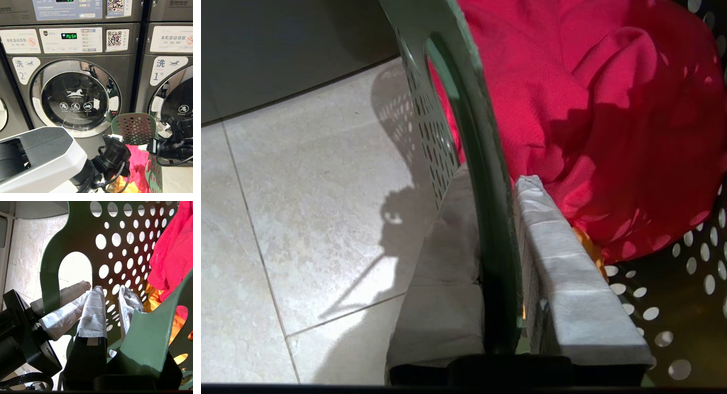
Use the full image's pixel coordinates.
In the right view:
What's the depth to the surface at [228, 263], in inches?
Close to 24.3 in.
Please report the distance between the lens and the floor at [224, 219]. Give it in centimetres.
Somewhere near 63.1 cm.
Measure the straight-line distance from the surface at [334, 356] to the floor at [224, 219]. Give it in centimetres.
Estimated: 31.4 cm.
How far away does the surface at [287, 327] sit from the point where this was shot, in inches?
It's roughly 24.0 in from the lens.
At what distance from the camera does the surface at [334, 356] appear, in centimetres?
60.8 cm or so.
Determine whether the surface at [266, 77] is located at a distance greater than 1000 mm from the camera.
no
